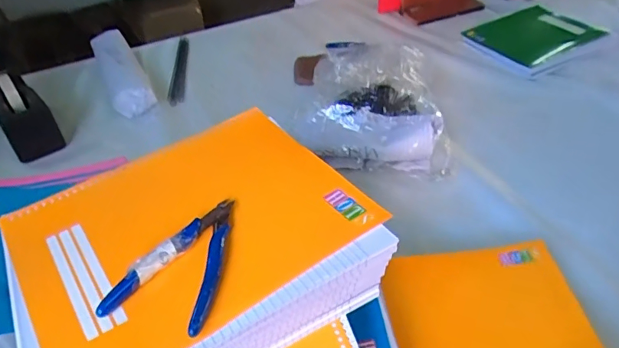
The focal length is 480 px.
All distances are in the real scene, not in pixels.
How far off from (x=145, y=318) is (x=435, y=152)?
0.551 m

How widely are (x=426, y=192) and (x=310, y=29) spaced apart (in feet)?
2.155

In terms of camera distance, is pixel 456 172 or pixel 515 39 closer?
pixel 456 172

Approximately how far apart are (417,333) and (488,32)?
2.625 ft

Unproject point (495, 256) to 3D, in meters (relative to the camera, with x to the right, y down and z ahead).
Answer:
(0.211, 0.094, 0.541)

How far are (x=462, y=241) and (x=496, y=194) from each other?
0.299 ft

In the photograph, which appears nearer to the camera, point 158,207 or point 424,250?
point 158,207

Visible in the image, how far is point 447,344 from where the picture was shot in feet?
1.802

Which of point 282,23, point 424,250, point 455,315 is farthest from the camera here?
point 282,23

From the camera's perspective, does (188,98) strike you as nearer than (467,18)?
Yes

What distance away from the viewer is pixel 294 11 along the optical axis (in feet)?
4.248

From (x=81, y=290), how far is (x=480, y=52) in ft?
2.985

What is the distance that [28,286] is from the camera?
0.335m

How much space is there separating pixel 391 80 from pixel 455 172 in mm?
187

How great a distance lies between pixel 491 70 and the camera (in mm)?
942

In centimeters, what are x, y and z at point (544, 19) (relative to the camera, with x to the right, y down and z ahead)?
(54.1, -35.5, 109.7)

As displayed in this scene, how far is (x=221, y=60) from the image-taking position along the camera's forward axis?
1.068 m

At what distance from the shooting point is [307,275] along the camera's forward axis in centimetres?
32.8

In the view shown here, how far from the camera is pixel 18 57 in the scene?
1.502m

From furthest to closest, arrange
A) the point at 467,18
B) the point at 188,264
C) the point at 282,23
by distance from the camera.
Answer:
the point at 282,23
the point at 467,18
the point at 188,264

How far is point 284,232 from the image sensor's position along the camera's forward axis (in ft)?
1.219

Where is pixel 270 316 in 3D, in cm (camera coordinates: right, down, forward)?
(-2.5, 9.4, 31.4)

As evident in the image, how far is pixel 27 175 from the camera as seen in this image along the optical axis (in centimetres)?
80.6
